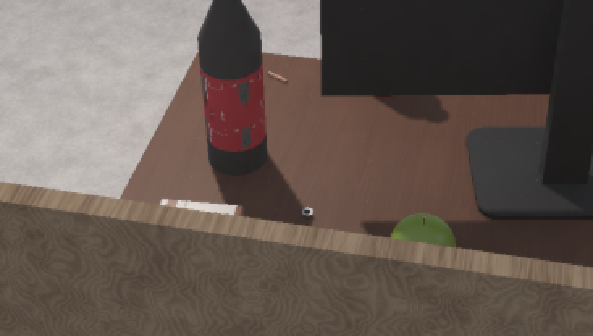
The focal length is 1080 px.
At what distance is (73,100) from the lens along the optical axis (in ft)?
8.591

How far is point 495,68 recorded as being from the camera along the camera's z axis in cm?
125.0

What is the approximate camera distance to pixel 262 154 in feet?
4.501

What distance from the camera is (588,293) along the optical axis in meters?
0.709

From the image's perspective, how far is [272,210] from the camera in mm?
1319

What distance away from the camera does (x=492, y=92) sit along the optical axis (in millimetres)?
1273

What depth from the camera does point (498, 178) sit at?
1340mm

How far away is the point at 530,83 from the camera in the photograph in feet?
4.142

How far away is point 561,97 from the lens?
1243 millimetres
